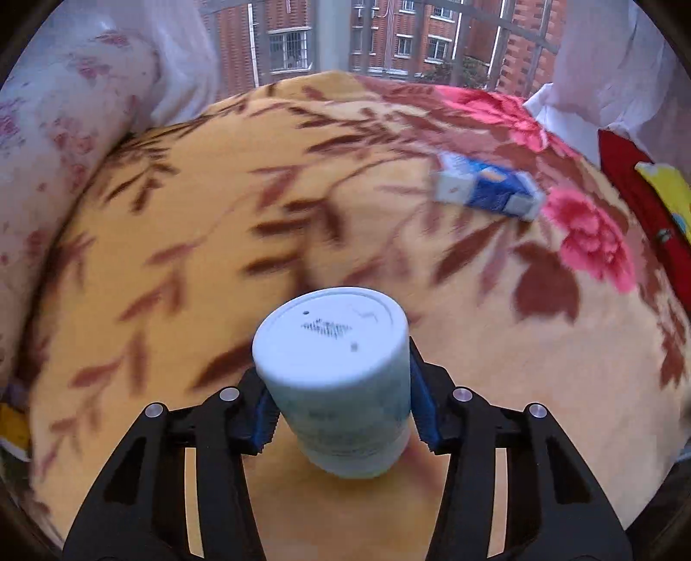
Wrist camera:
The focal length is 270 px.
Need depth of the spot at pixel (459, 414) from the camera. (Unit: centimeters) 6.9
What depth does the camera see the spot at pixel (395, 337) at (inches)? 2.9
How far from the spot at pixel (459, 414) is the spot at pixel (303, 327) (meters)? 0.056
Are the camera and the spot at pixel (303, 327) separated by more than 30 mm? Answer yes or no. yes
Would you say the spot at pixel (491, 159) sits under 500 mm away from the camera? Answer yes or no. yes
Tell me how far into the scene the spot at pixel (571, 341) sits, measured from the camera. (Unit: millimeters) 162
